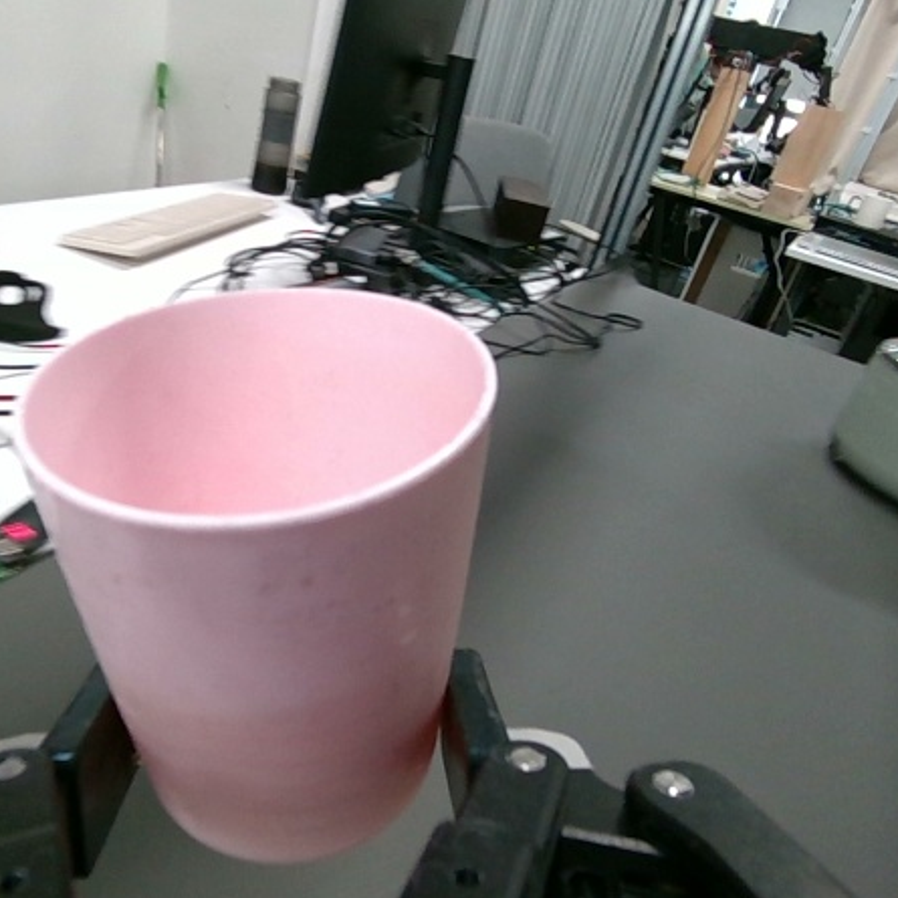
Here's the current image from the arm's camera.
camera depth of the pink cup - 157mm
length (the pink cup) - 96mm
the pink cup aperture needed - 58mm
